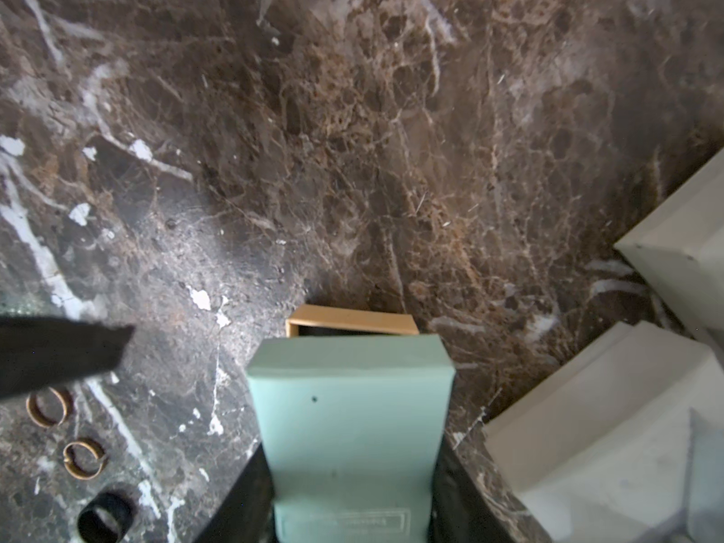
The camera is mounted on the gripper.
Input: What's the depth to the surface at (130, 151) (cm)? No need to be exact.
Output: The depth is 13 centimetres.
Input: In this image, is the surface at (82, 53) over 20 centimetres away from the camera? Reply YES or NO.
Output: NO
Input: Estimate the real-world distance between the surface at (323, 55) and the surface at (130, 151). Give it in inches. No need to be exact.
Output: Just about 4 inches.
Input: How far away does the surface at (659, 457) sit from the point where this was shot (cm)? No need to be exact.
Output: That's 10 centimetres.
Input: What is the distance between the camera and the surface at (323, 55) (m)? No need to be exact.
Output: Its depth is about 0.12 metres.
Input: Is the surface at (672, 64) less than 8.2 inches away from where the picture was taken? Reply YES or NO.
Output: YES
